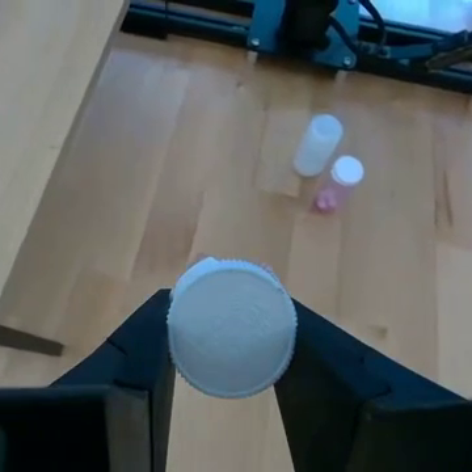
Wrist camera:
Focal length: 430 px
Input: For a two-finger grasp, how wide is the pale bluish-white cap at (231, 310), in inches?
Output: 1.0 inches, roughly.
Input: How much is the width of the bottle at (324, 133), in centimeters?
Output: I'd estimate 3.1 centimeters.
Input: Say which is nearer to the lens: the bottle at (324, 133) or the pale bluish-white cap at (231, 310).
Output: Pretty sure it's the pale bluish-white cap.
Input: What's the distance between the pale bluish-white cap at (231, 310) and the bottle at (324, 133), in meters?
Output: Around 0.345 meters, point to point.
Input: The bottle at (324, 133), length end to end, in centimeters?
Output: Roughly 6.5 centimeters.
